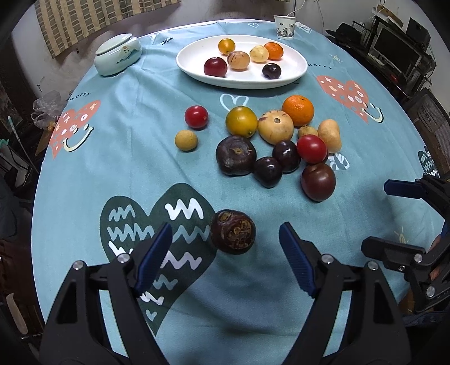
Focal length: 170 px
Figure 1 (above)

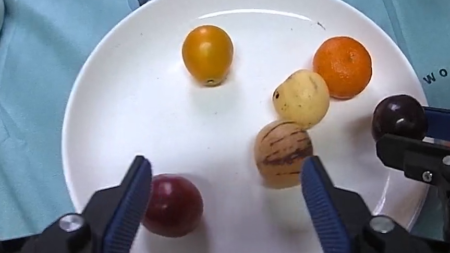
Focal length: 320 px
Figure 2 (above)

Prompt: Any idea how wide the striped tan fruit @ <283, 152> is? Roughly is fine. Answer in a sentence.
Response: My estimate is 3cm.

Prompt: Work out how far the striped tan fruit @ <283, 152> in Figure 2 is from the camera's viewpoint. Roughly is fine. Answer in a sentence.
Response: It's 17cm away.

